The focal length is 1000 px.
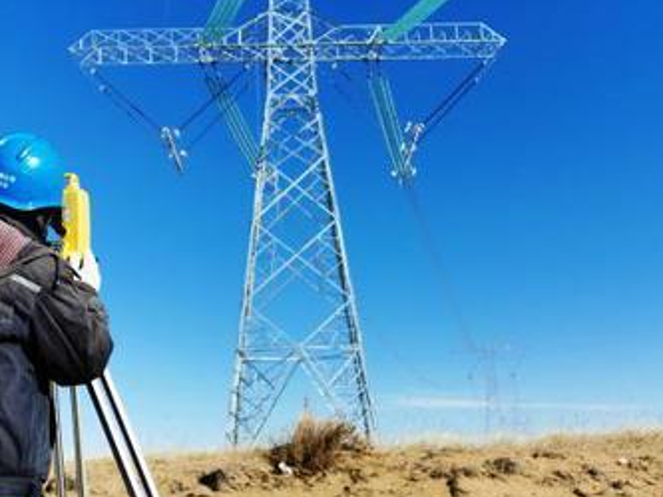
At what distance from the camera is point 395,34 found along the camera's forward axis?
2236cm

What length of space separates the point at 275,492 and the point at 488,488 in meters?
2.82

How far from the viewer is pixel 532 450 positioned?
49.4 feet

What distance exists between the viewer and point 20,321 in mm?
2860

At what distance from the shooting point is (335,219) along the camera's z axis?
2047 centimetres

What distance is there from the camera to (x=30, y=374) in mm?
2906

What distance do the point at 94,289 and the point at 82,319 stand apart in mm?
210

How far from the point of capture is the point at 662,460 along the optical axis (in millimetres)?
14573

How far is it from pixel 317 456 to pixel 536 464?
305 centimetres

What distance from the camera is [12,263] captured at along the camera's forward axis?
9.48 ft

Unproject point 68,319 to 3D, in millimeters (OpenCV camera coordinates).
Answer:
(-763, 205, 2873)

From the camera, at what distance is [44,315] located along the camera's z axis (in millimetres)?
2876

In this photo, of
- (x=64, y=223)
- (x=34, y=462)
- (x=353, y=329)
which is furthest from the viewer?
(x=353, y=329)

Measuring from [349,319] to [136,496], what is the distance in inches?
655

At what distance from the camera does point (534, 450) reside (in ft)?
49.4

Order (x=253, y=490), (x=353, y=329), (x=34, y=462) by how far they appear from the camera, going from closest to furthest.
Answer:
(x=34, y=462), (x=253, y=490), (x=353, y=329)

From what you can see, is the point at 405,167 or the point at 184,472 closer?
the point at 184,472

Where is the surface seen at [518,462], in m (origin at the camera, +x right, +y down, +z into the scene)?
(2.59, 2.97, 14.22)

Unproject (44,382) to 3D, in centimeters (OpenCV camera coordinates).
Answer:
(-87, 41, 300)

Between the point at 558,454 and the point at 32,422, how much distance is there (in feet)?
41.8

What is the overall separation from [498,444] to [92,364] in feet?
43.9

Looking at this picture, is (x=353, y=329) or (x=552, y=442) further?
(x=353, y=329)

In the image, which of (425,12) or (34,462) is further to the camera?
(425,12)
